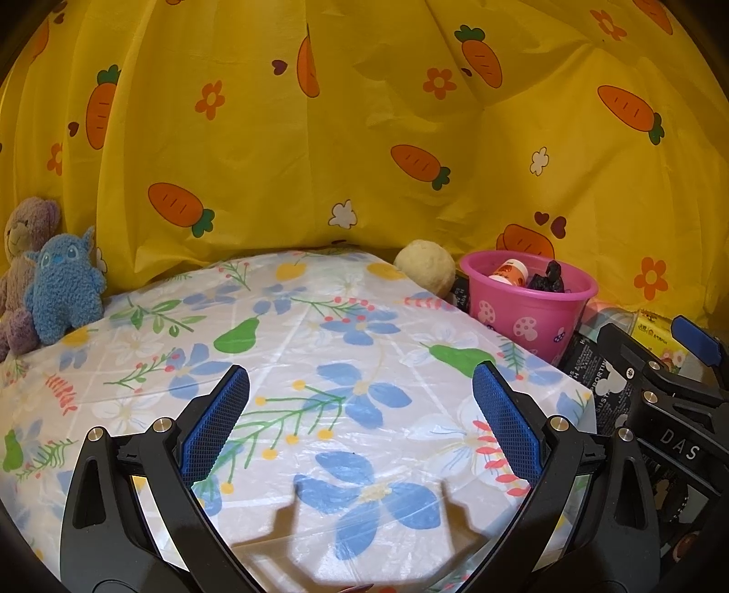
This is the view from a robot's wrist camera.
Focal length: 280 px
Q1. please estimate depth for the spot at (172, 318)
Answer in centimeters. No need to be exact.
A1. 37 cm

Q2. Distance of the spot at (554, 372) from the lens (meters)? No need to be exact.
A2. 0.27 m

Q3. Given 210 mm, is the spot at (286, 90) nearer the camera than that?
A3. No

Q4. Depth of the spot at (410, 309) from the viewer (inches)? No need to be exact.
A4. 17 in

